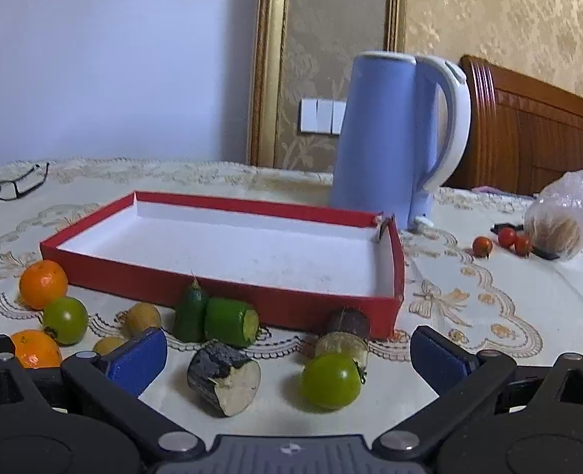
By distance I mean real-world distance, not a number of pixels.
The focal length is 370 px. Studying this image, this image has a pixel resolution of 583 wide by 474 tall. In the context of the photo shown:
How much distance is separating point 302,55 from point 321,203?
559mm

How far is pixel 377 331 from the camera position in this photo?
0.860 ft

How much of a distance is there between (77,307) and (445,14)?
122.5 cm

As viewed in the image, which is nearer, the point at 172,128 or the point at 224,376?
the point at 224,376

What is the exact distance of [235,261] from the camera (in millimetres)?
367

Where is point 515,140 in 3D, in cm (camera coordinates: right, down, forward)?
(72.2, -31.1, 103.7)

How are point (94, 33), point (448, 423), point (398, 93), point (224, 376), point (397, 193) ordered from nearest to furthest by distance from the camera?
point (448, 423) < point (224, 376) < point (398, 93) < point (397, 193) < point (94, 33)

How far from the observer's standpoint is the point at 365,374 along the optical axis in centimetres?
22.4

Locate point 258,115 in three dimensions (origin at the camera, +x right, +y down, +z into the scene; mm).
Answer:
(-87, -318, 953)

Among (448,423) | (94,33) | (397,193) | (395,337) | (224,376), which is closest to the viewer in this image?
(448,423)

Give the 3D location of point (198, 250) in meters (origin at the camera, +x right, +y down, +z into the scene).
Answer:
(-0.097, 0.013, 0.384)

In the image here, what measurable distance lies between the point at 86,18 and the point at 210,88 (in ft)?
1.532

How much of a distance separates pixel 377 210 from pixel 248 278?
222 millimetres

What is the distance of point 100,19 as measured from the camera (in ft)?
2.885

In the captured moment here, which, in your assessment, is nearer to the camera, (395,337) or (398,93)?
(395,337)

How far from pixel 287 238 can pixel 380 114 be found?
195 millimetres

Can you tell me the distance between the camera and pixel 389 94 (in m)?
0.439

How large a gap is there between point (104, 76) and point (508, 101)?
1.245 metres

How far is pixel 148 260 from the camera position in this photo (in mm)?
354

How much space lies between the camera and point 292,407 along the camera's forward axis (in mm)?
204

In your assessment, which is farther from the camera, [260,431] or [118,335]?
[118,335]

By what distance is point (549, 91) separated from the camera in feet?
3.448

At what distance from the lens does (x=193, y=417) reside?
0.189 meters
